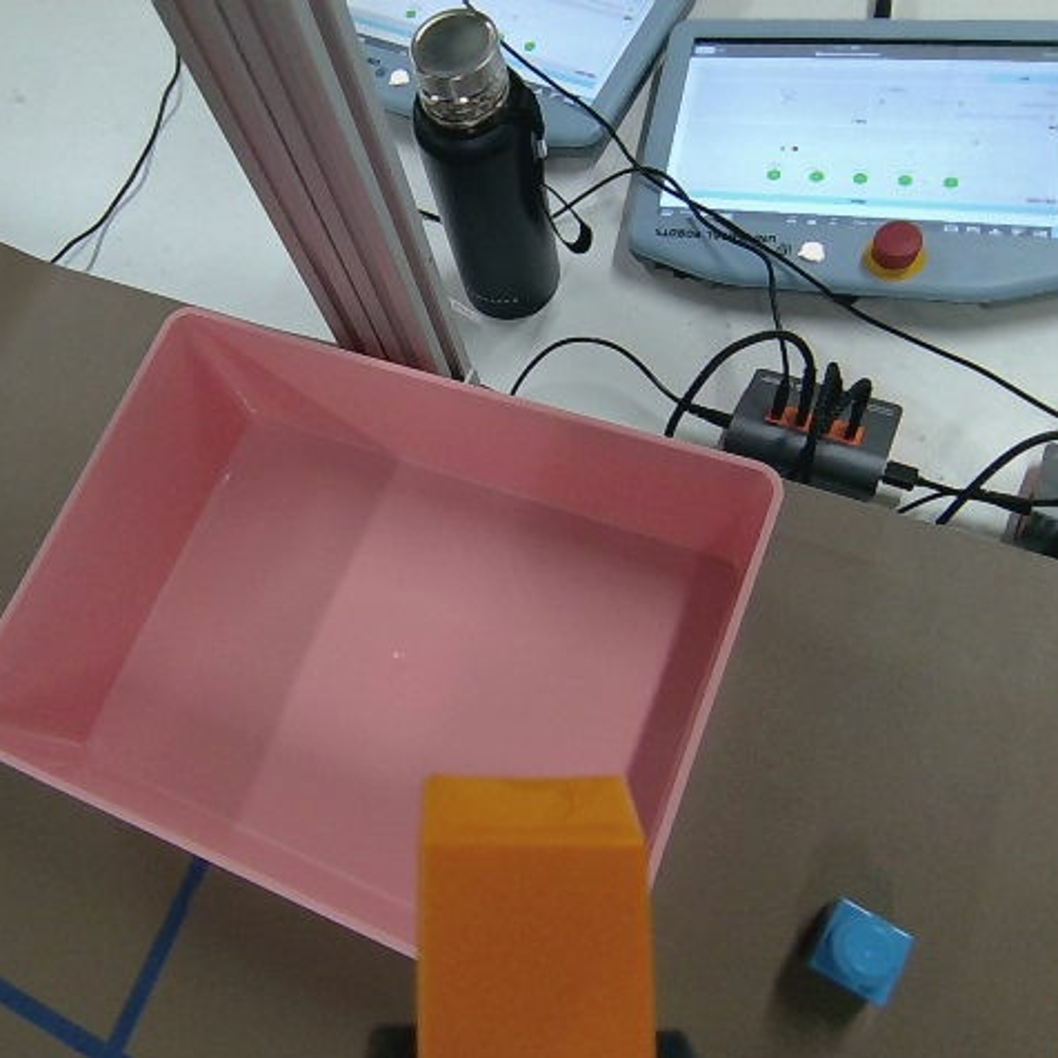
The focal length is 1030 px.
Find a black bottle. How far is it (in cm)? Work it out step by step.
Position in the image: (478, 127)
Edges: (429, 180), (544, 146)
Apparent size = √((544 − 429)² + (180 − 146)²) = 120 px
True size ≈ 7.2 cm
Distance = focal length × true size / apparent size = 1030 × 7.2 / 120 = 61.8 cm
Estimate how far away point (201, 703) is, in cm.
56.4
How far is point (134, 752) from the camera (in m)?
0.56
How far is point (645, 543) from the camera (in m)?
0.55
